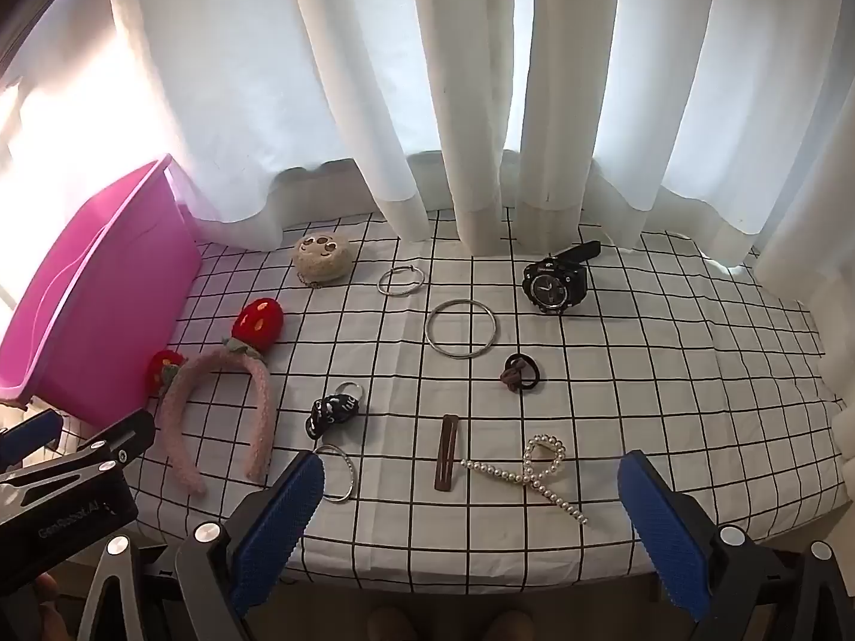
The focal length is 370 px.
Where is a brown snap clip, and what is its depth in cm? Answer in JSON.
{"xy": [447, 453], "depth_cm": 30.7}
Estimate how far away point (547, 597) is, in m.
0.857
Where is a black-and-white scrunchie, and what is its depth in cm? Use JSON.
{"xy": [333, 412], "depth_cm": 29.6}
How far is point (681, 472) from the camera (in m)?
0.297
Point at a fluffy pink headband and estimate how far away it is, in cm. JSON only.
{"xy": [212, 414], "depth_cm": 32.1}
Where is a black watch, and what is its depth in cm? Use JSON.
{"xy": [554, 286], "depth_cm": 35.8}
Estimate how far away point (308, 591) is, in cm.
83.4
